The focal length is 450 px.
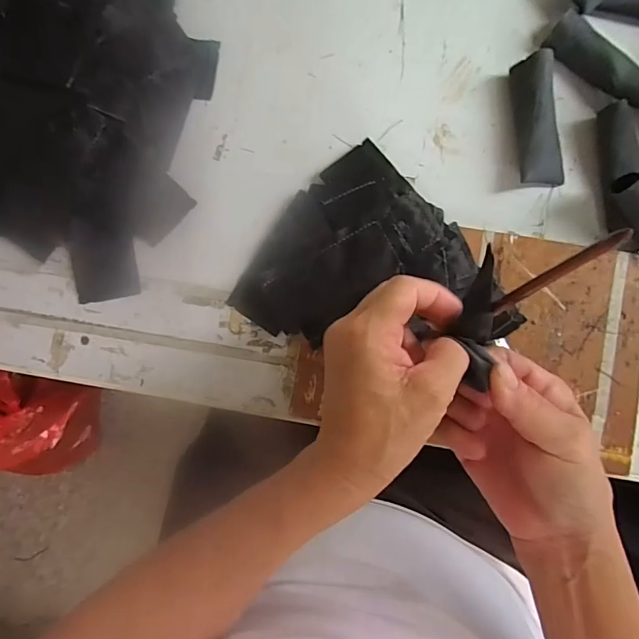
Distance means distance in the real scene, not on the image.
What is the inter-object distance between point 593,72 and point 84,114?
1.392ft

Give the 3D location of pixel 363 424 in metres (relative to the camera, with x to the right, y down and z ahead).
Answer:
(0.021, 0.051, 0.213)

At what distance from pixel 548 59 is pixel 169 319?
38.3 centimetres

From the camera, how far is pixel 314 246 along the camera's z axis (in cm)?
36.4

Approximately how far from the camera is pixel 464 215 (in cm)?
38.1

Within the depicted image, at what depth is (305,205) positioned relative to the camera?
0.38m

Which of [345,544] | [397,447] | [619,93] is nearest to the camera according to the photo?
[397,447]

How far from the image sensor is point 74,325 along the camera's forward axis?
392 mm

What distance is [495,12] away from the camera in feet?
1.32

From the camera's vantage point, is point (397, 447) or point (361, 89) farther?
point (361, 89)

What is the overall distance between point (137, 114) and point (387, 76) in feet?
0.72

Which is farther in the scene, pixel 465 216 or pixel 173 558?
pixel 465 216

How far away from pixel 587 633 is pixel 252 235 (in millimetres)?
355

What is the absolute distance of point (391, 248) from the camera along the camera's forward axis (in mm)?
358

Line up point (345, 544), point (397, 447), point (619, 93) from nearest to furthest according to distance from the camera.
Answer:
point (397, 447)
point (345, 544)
point (619, 93)

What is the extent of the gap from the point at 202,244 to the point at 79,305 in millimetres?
121

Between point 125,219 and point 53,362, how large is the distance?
13.8 cm

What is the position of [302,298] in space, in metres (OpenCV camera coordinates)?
(-0.014, -0.017, 0.362)

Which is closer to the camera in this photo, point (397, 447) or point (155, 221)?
point (397, 447)

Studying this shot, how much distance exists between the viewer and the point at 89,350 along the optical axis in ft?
1.28

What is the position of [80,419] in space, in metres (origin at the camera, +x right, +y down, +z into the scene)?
(-0.568, 0.237, 1.063)

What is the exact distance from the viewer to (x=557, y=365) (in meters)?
0.35

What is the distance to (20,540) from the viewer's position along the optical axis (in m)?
1.14
